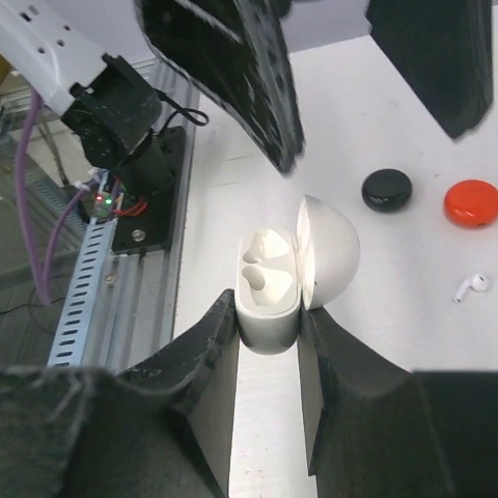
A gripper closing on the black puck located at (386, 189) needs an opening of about 4.8 centimeters.
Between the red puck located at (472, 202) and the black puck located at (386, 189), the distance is 7.7 centimeters.
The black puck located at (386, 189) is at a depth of 39.1 centimeters.
